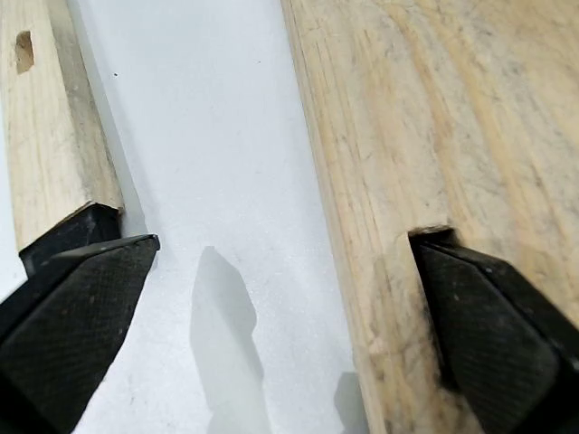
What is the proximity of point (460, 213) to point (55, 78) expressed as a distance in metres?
0.18

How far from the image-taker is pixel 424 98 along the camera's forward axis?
0.304 feet

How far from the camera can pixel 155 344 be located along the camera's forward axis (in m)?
0.12

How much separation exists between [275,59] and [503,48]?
10.2 cm

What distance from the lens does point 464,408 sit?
2.83 inches

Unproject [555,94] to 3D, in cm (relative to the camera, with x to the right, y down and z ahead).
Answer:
(9.6, -5.0, 9.8)

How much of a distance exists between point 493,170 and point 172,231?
12.9 cm

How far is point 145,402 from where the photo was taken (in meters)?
0.11

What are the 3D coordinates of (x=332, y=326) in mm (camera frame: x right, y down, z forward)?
(17, 39, 110)

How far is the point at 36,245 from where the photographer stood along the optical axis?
0.10 metres

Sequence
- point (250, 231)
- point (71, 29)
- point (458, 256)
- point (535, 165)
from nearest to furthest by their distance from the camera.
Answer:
point (458, 256) < point (535, 165) < point (250, 231) < point (71, 29)

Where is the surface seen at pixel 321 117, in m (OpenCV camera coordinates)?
(0.011, -0.041, 0.097)

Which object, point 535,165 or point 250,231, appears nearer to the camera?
point 535,165

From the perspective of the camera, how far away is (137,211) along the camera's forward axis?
135 millimetres

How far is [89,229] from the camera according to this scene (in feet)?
0.34

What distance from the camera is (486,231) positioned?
0.08 m

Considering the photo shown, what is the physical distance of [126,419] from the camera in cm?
10.9

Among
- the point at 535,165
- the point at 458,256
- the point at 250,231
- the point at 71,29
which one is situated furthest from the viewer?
the point at 71,29

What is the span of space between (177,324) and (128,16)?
0.621ft

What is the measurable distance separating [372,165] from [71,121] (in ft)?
0.41

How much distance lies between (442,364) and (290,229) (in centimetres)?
7.4

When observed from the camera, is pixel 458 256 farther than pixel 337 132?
No

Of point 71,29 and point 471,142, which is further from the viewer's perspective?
point 71,29
